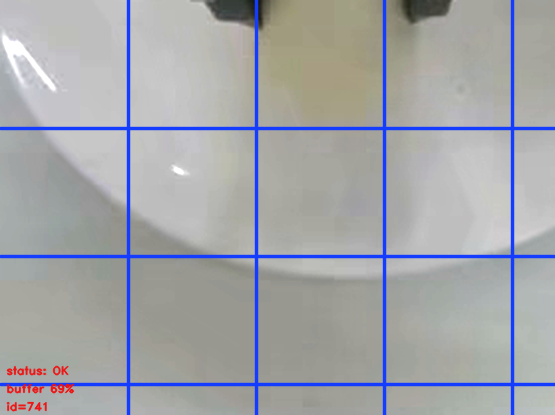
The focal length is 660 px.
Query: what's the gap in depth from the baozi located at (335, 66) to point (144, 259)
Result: about 1.9 inches
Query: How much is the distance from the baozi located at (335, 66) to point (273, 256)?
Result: about 2.9 inches
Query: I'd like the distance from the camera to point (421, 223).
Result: about 8.7 inches
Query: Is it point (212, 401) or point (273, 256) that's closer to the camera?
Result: point (273, 256)
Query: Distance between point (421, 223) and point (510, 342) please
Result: about 2.4 inches
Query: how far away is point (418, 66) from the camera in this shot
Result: about 9.1 inches
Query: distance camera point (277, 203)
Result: about 9.6 inches
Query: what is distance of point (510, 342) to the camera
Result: about 9.4 inches
